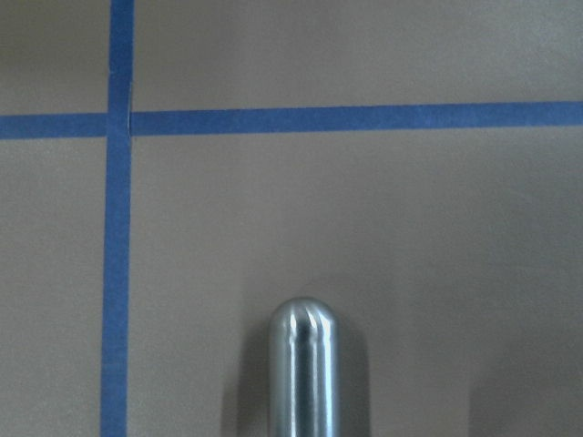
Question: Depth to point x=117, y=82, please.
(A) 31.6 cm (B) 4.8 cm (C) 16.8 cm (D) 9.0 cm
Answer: (C) 16.8 cm

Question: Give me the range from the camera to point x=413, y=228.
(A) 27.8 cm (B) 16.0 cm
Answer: (B) 16.0 cm

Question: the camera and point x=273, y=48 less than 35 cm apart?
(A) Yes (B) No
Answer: (A) Yes

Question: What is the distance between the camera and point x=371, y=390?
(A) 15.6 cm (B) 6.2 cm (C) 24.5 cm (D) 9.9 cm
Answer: (A) 15.6 cm

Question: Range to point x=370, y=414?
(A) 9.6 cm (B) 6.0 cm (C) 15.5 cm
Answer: (C) 15.5 cm

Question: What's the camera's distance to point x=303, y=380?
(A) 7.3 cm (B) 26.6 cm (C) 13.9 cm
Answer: (C) 13.9 cm

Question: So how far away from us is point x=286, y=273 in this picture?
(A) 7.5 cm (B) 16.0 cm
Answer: (B) 16.0 cm

